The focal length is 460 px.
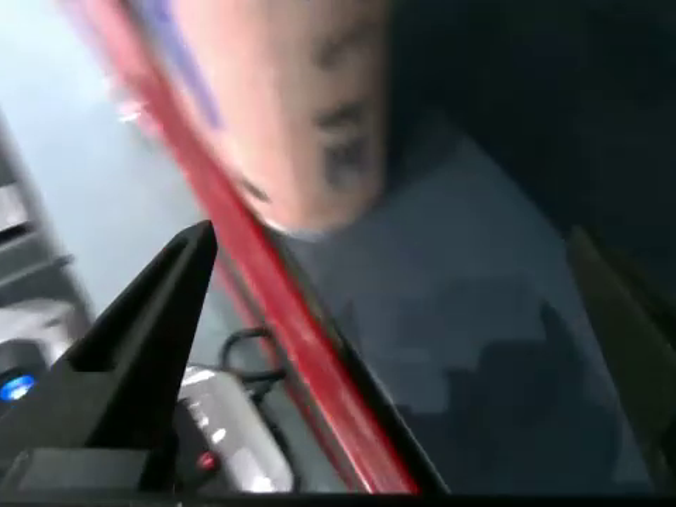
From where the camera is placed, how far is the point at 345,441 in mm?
226

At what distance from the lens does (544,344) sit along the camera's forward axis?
0.23 m

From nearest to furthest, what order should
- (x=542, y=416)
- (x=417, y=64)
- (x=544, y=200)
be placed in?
(x=542, y=416), (x=544, y=200), (x=417, y=64)

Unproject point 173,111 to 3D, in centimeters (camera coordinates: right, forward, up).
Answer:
(-11.2, 32.2, 9.7)

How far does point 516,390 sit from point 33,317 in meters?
0.35

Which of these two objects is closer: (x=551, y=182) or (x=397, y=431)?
(x=397, y=431)

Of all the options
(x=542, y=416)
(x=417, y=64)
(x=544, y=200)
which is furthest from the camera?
(x=417, y=64)

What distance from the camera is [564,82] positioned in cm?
29.6

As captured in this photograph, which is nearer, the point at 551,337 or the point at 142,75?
the point at 551,337

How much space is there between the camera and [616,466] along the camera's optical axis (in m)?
0.20

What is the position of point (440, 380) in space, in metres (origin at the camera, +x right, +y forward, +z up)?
(0.050, 0.224, -0.062)

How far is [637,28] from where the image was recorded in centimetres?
29.9

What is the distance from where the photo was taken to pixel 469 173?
274mm

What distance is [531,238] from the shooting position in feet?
0.83

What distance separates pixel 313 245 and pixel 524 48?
200mm

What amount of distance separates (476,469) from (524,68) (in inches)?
9.82

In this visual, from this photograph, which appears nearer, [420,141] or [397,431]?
[397,431]

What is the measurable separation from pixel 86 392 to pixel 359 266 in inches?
7.35

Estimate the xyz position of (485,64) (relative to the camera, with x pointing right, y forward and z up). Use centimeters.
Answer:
(9.9, 30.6, 12.7)

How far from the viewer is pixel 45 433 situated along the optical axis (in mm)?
69

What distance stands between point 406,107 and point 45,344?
31.3 cm

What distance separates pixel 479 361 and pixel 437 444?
0.04 meters

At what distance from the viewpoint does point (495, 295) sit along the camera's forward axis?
0.24m
